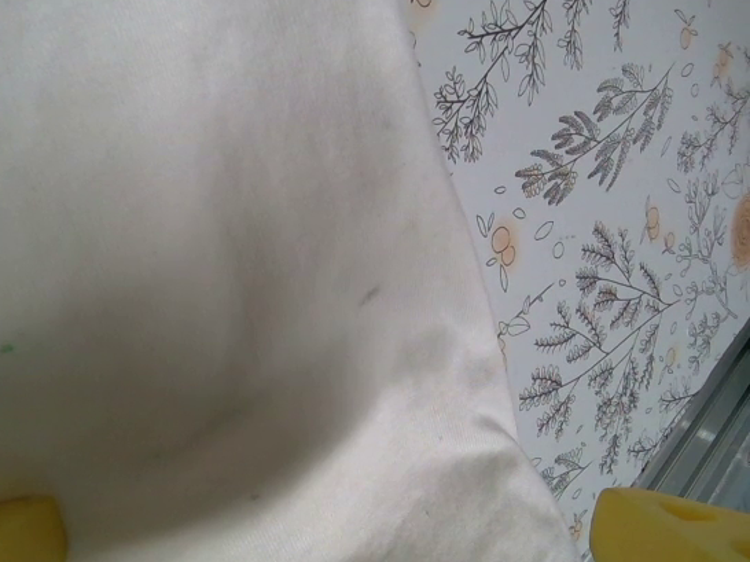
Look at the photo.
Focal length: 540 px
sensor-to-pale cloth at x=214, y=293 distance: 11.0cm
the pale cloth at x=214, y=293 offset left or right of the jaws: Left: 2.2cm
